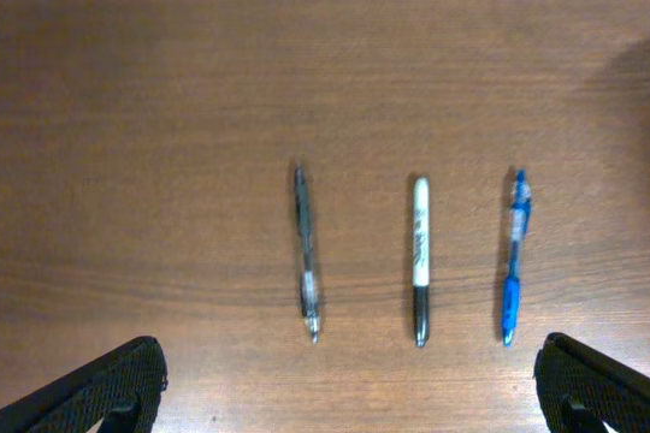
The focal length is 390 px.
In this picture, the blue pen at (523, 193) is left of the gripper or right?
Right!
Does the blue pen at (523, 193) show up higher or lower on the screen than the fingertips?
The blue pen at (523, 193) is higher in the photo.
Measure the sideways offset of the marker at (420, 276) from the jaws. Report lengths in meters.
Something like 0.054 meters to the right.
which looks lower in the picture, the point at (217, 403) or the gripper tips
The point at (217, 403) is lower in the picture.
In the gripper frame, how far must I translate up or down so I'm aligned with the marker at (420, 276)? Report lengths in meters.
Go 0.108 meters down.
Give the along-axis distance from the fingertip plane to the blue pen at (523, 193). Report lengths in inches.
Still 8.8 inches.
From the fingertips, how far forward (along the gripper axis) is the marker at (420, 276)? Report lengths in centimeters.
19.1 centimeters along the approach axis.
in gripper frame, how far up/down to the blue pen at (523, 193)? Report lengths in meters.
You'd move 0.050 meters down.
